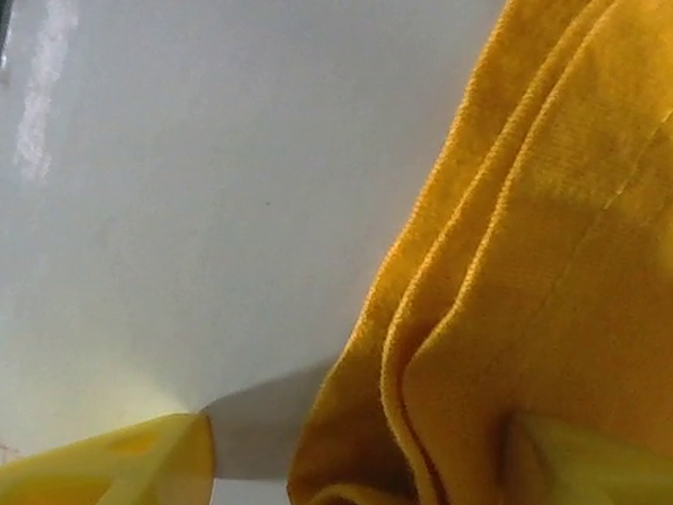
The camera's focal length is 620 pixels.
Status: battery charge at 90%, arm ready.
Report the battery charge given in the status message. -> The battery charge is 90%.
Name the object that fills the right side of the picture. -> It is a folded piece of orange-yellow cloth.
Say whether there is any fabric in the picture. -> Yes, there is fabric in the picture.
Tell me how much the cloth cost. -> I can't tell what the cloth cost from a photo.
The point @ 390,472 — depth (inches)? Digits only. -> 3.5
